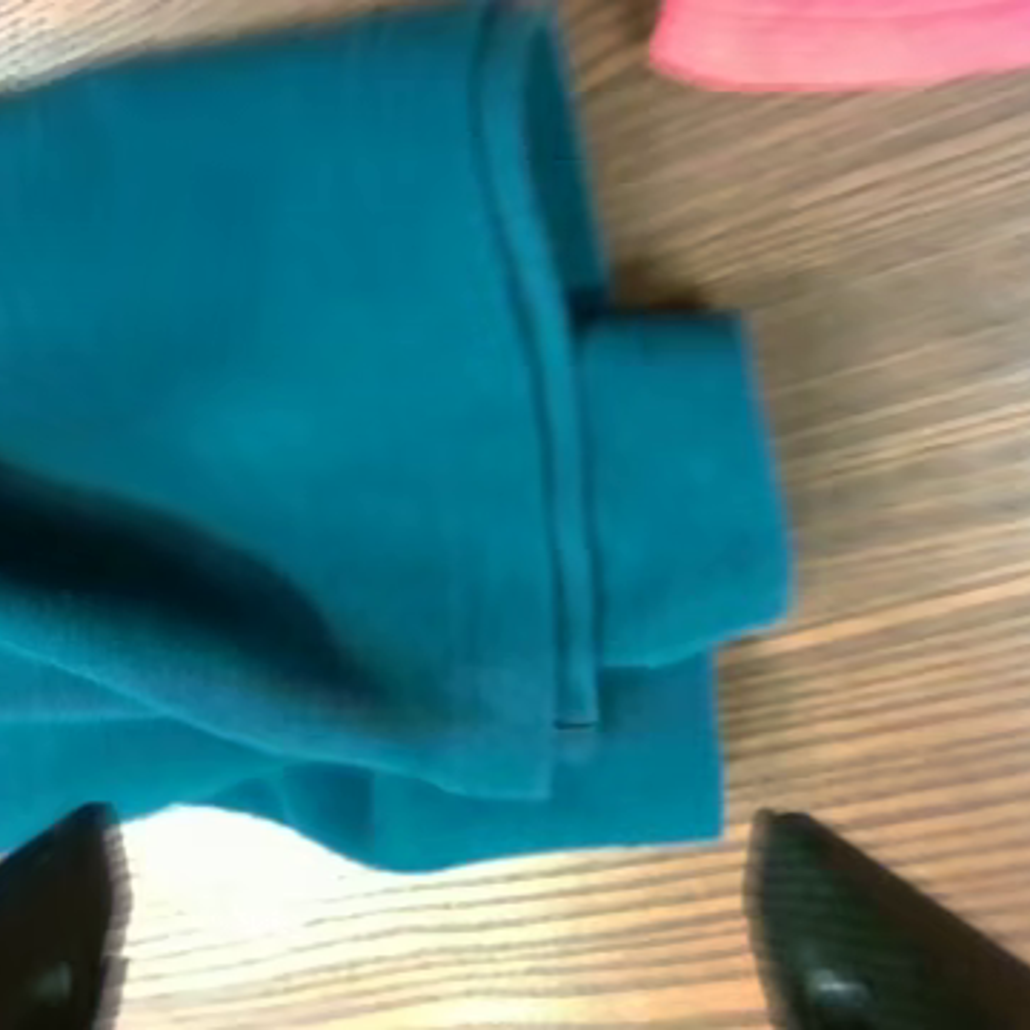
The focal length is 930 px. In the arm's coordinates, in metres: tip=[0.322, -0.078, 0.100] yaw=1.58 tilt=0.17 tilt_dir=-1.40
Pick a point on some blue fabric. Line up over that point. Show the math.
Blue fabric: pixel (144, 476)
Going straight down, the gripper lands at: (541, 489)
Gap right in the image ≈ -0.086 m
Gap up in the image ≈ -0.008 m
Image right, in the arm's axes = (cos(yaw), sin(yaw)) = (cos(1.58), sin(1.58)) = (-0.009, 1.000)
Image up, in the arm's axes = (-sin(yaw), cos(yaw)) = (-1.000, -0.009)
Move = gap right · image right + gap up · image up = -0.086 · (-0.009, 1.000) + (-0.008) · (-1.000, -0.009) = (0.009, -0.086) m
Goal = tip + move = (0.322, -0.078) + (0.009, -0.086) = (0.331, -0.164) m
Length of the move = √(0.009² + (-0.086)²) = 0.086 m
Lined up already (within 0.02 m)? 0.086 ≥ 0.02, so no
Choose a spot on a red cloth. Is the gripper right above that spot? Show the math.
Red cloth: pixel (736, 44)
Going straight down, the gripper lands at: (541, 489)
Gap right in the image ≈ 0.027 m
Gap up in the image ≈ 0.076 m
Image right, in the arm's axes = (cos(yaw), sin(yaw)) = (cos(1.58), sin(1.58)) = (-0.009, 1.000)
Image up, in the arm's axes = (-sin(yaw), cos(yaw)) = (-1.000, -0.009)
Move = gap right · image right + gap up · image up = 0.027 · (-0.009, 1.000) + 0.076 · (-1.000, -0.009) = (-0.076, 0.026) m
Goal = tip + move = (0.322, -0.078) + (-0.076, 0.026) = (0.246, -0.052) m
Length of the move = √((-0.076)² + 0.026²) = 0.080 m
Lined up (within 0.02 m)? 0.080 ≥ 0.02, so no
